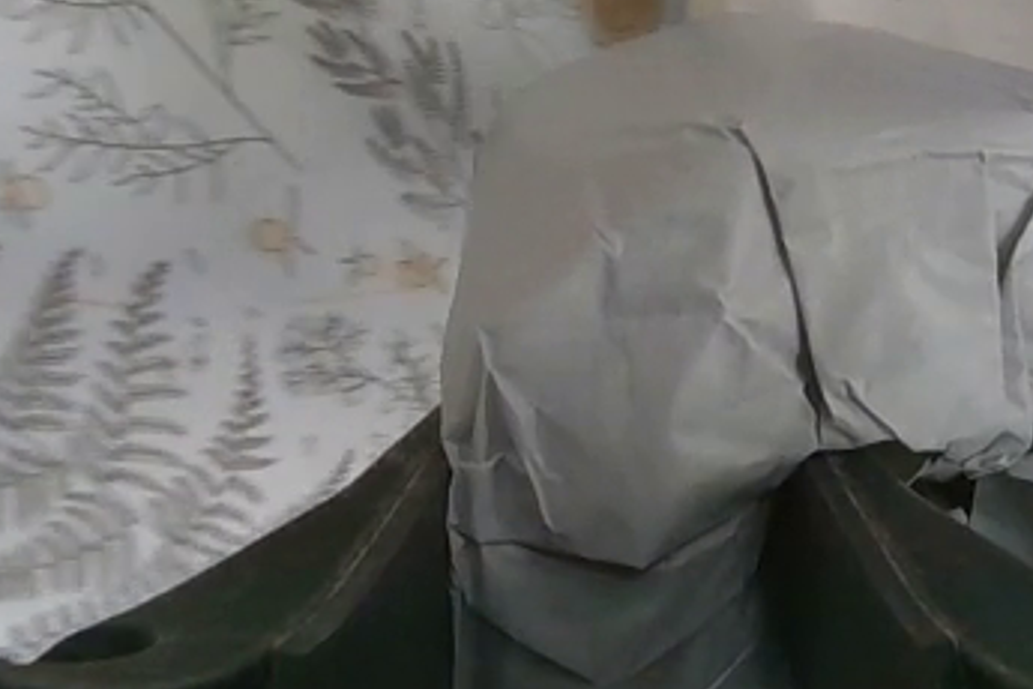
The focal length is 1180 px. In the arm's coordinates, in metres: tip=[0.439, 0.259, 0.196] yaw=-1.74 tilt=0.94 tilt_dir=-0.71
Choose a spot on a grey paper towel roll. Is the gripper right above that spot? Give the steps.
Grey paper towel roll: pixel (881, 378)
Spot straight below the gripper: (226, 282)
Gap right in the picture ≈ 0.007 m
Gap up in the picture ≈ 0.010 m, after correcting for the viewing angle (in raw pixels, the point is below the landing spot)
Picture right, in the arm's axes = (cos(yaw), sin(yaw)) = (cos(-1.74), sin(-1.74)) = (-0.168, -0.986)
Picture up, in the arm's axes = (-sin(yaw), cos(yaw)) = (0.986, -0.168)
Move = gap right × picture right + gap up × picture up = 0.007 × (-0.168, -0.986) + 0.010 × (0.986, -0.168) = (0.009, -0.009) m
Goal = tip + move = (0.439, 0.259) + (0.009, -0.009) = (0.448, 0.250) m
Length of the move = √(0.009² + (-0.009)²) = 0.013 m
Lined up (within 0.02 m)? 0.013 < 0.02, so yes
